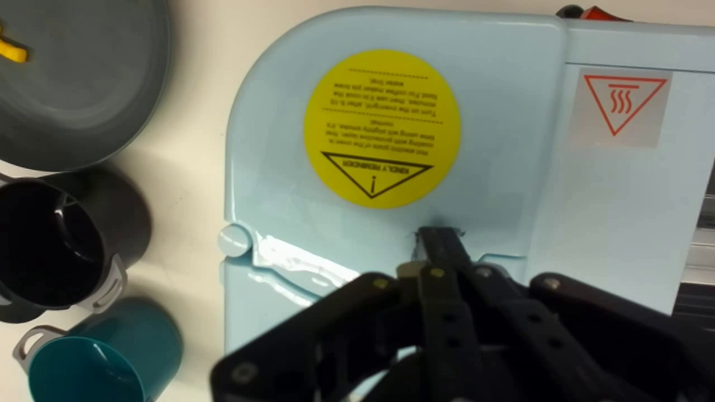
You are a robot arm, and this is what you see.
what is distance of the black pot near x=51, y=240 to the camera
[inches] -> It's about 16.1 in away.
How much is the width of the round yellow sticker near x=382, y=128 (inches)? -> Around 2.6 in across.
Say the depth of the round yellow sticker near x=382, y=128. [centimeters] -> Around 17.1 cm.
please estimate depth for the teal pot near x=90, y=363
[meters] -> 0.438 m from the camera.
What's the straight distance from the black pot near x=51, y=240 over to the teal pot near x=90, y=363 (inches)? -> That's roughly 5.4 in.
